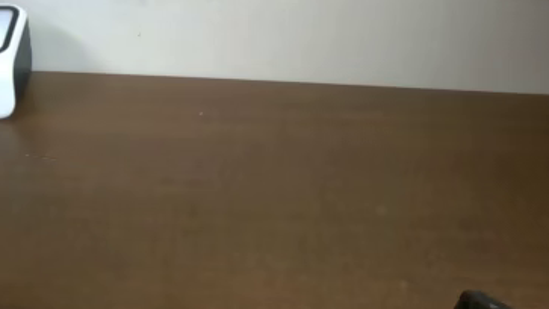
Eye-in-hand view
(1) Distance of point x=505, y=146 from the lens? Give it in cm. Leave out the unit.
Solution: 56.2
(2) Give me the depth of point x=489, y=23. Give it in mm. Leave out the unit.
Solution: 642
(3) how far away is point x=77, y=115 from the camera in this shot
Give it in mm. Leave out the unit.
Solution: 504
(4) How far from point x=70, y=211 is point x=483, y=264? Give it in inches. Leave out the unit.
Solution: 12.4
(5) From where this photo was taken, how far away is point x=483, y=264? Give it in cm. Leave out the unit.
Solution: 38.9
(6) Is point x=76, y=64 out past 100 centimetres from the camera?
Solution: No.
